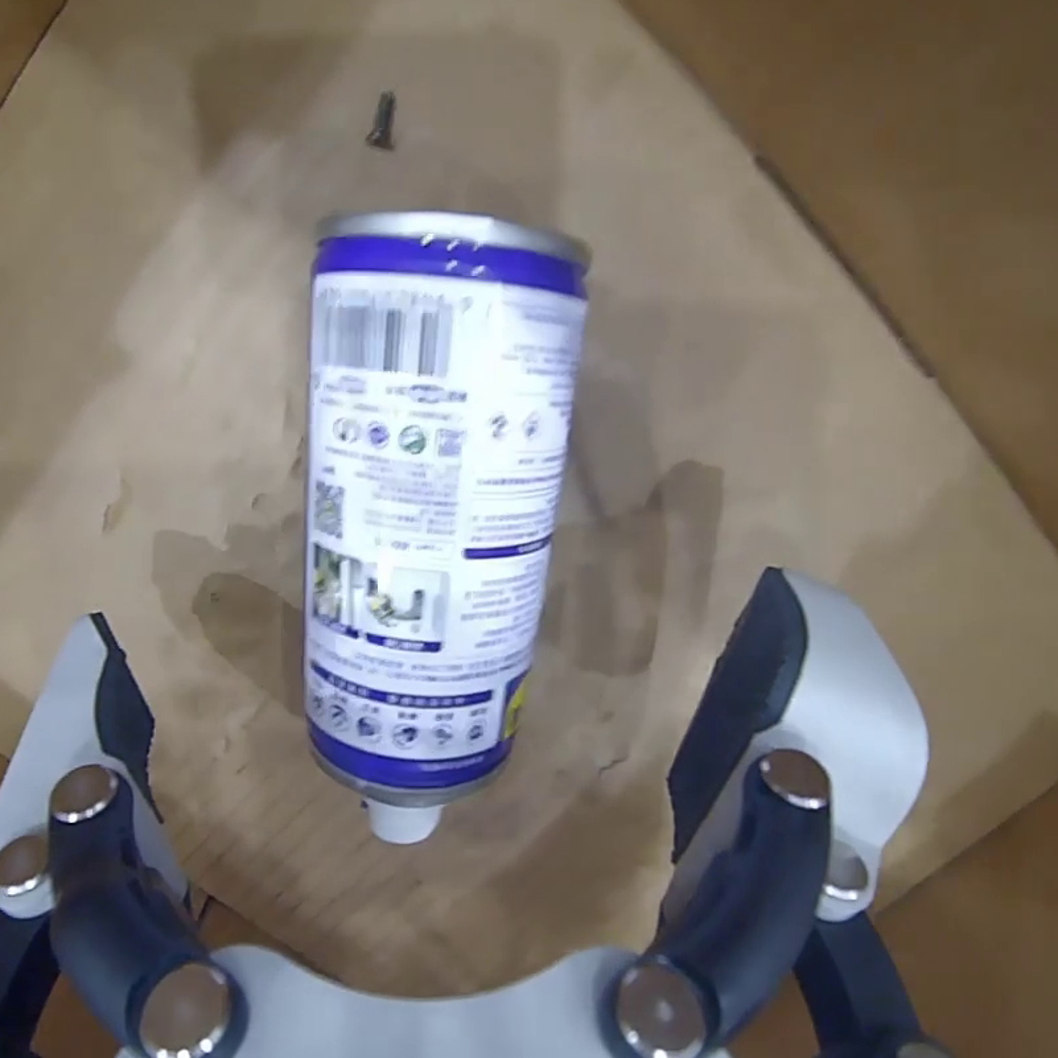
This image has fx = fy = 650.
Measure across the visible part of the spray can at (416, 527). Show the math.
Actual size ≈ 4.0 cm
Opposite edges: (307, 521), (553, 535)
Apparent size = √((553 − 307)² + (535 − 521)²) = 246 px
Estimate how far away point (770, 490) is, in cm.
14.2
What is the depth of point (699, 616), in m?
0.15
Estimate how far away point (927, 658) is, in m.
0.15
